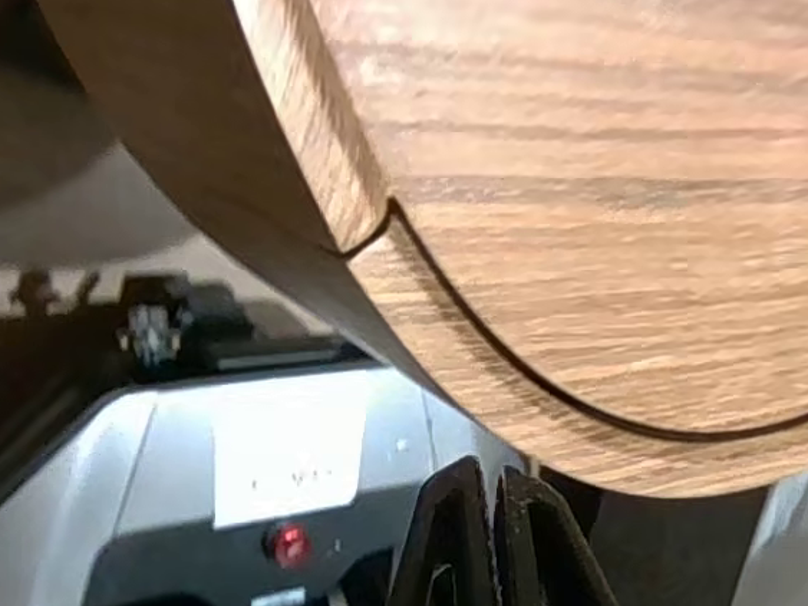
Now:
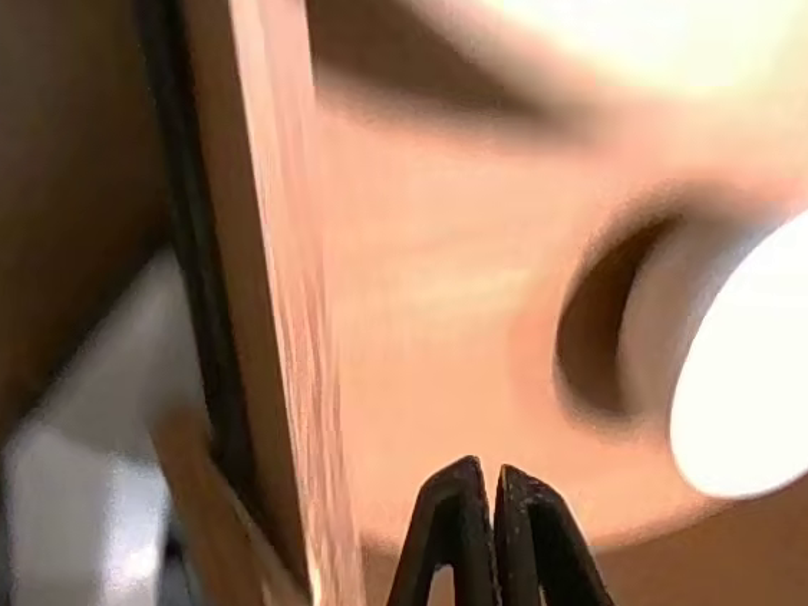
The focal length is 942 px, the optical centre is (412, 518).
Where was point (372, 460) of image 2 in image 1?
hidden
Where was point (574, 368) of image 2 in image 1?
hidden
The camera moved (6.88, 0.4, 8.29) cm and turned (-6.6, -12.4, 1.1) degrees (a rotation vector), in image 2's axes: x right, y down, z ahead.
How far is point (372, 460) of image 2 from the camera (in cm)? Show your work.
In image 1: hidden, so can't triangulate
Depth ≈ 30.3 cm
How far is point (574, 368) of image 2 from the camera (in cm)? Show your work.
In image 1: hidden, so can't triangulate
Depth ≈ 31.3 cm
